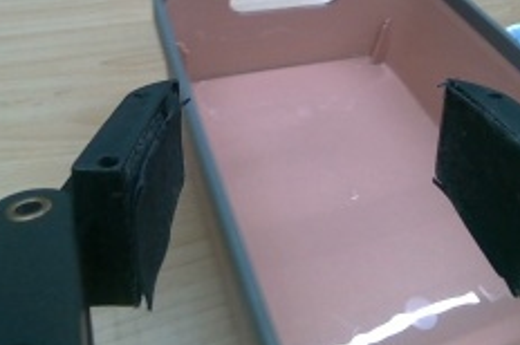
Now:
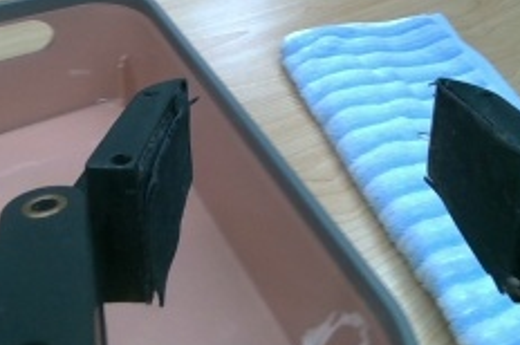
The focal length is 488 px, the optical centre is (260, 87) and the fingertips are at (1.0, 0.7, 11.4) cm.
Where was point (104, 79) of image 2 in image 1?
[361, 37]
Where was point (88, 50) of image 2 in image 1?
[361, 9]
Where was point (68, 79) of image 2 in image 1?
[336, 32]
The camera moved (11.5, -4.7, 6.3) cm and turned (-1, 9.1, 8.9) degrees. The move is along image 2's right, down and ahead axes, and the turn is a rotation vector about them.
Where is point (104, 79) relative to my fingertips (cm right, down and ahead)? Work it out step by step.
In image 1: (361, 37)
Lens distortion: small
With the camera's turn undone = (361, 37) rotated by (1, -9.1, -8.9) degrees = (273, 21)
Shift in x = 273 - 104 = 169 px
Pixels from centre = 273 - 260 = 13 px
Depth = (focal length × move right - pixels from centre × move ahead) / shift = (488 × 11.5 - 13 × 6.3) / 169 = (5612 - 81.9) / 169 = 5530.1 / 169 = 32.7 cm
Right of the camera = (x - centre x) × depth / focal length = (104 - 260) × 32.7 / 488 = -10.5 cm
Down from the camera = (y - centre y) × depth / focal length = (79 - 87) × 32.7 / 488 = -0.5 cm
From the fingertips = (right, down, depth) - fingertips = (-10.5, -0.5, 32.7) - (1.0, 0.7, 11.4) = (-11.5, -1.2, 21.3) cm
Between the fingers? no
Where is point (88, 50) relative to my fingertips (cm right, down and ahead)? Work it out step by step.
In image 1: (361, 9)
Lens distortion: small
With the camera's turn undone = (361, 9) rotated by (1, -9.1, -8.9) degrees = (269, -7)
Shift in x = 269 - 88 = 181 px
Pixels from centre = 269 - 260 = 9 px
Depth = (focal length × move right - pixels from centre × move ahead) / shift = (488 × 11.5 - 9 × 6.3) / 181 = (5612 - 56.7) / 181 = 5555.3 / 181 = 30.7 cm
Right of the camera = (x - centre x) × depth / focal length = (88 - 260) × 30.7 / 488 = -10.8 cm
Down from the camera = (y - centre y) × depth / focal length = (50 - 87) × 30.7 / 488 = -2.3 cm
From the fingertips = (right, down, depth) - fingertips = (-10.8, -2.3, 30.7) - (1.0, 0.7, 11.4) = (-11.8, -3.0, 19.3) cm
Between the fingers? no
